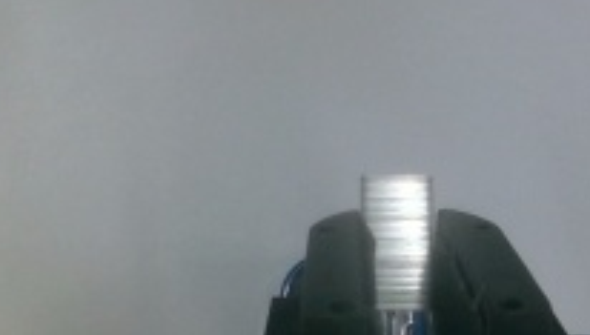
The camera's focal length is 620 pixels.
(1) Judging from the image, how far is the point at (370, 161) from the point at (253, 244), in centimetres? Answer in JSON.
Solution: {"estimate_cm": 4.9}
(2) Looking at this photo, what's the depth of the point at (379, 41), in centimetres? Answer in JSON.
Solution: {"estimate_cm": 23.3}
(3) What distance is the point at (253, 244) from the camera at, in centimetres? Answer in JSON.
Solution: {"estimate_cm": 21.2}
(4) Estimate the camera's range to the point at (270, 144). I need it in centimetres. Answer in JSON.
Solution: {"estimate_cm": 22.5}
